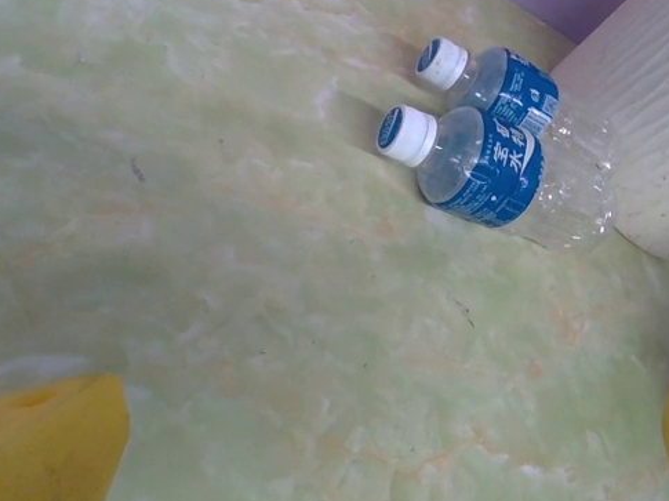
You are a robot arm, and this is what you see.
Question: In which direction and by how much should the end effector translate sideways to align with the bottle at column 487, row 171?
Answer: right 4.9 centimetres

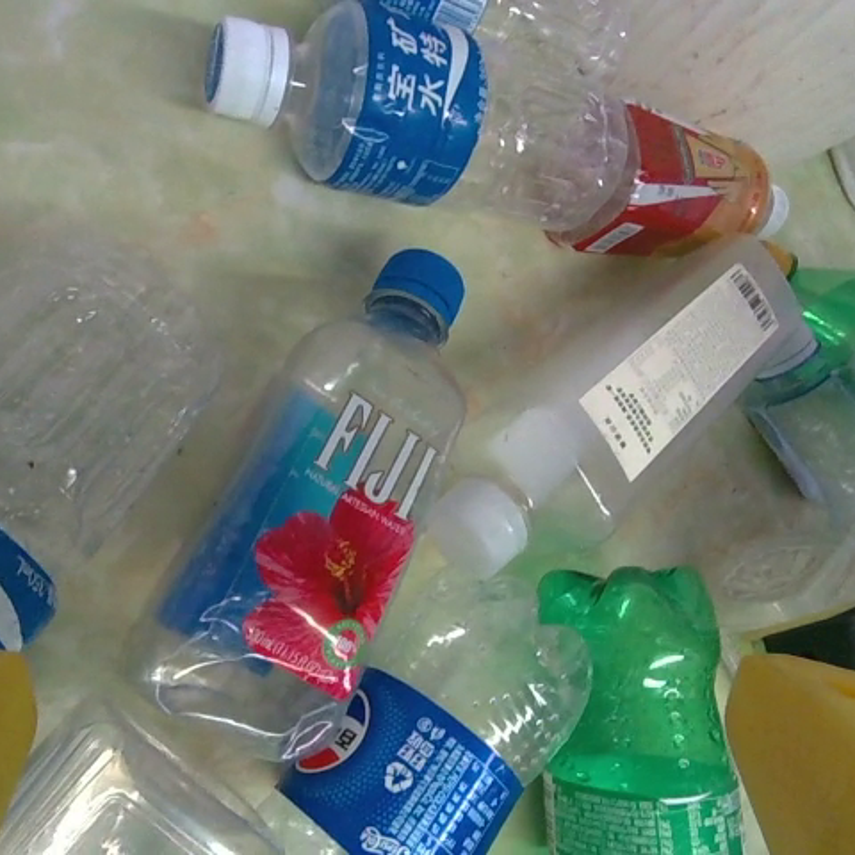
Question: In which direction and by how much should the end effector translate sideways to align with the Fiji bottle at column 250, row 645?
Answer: left 3.2 centimetres

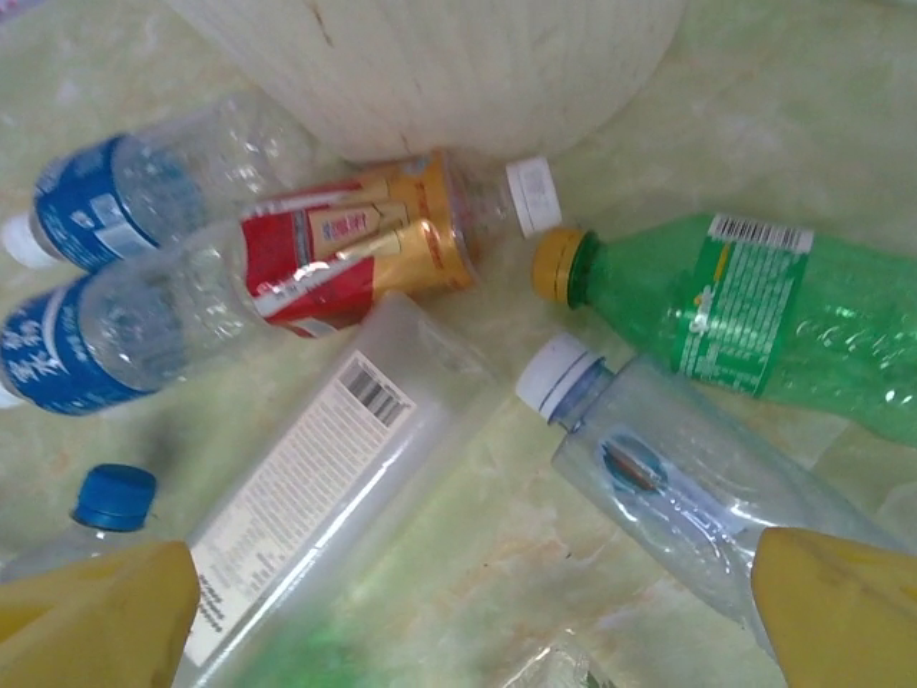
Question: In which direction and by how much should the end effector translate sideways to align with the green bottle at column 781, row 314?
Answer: right 9.6 centimetres

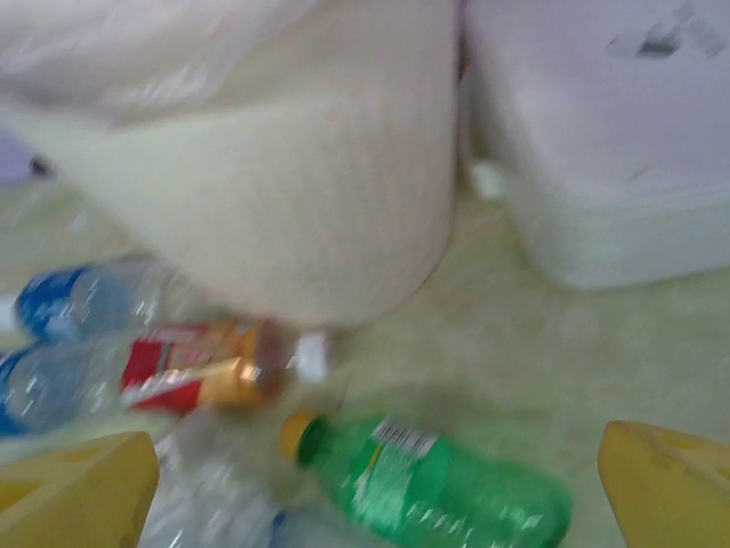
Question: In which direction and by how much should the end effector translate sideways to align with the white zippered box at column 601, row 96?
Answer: right 14.3 centimetres

